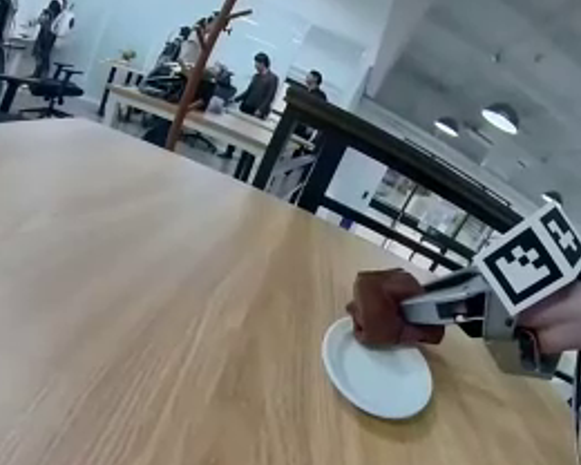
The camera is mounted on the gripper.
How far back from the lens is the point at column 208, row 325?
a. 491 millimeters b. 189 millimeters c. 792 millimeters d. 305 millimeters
d
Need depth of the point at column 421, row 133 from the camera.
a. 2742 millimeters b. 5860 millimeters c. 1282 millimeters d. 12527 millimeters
b
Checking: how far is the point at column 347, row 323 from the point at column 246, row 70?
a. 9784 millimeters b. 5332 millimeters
b
